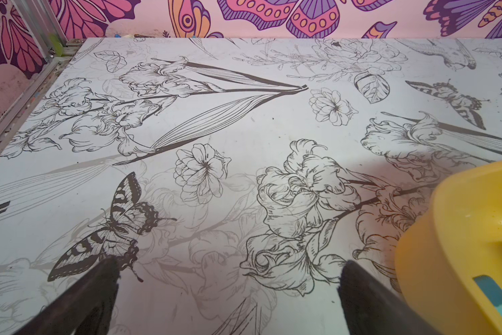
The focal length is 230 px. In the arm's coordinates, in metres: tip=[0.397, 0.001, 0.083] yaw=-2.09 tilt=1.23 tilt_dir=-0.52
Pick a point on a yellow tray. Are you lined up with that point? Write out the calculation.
Yellow tray: at (490, 227)
Spot straight below the gripper: (233, 311)
Offset right in the picture ≈ 0.208 m
Offset up in the picture ≈ 0.051 m
Picture right, in the arm's axes = (cos(yaw), sin(yaw)) = (cos(-2.09), sin(-2.09)) = (-0.496, -0.868)
Picture up, in the arm's axes = (-sin(yaw), cos(yaw)) = (0.868, -0.496)
Move = offset right × picture right + offset up × picture up = 0.208 × (-0.496, -0.868) + 0.051 × (0.868, -0.496) = (-0.059, -0.206) m
Goal = tip + move = (0.397, 0.001) + (-0.059, -0.206) = (0.338, -0.205) m
Length of the move = √((-0.059)² + (-0.206)²) = 0.214 m
Lined up (within 0.02 m)? 0.214 ≥ 0.02, so no
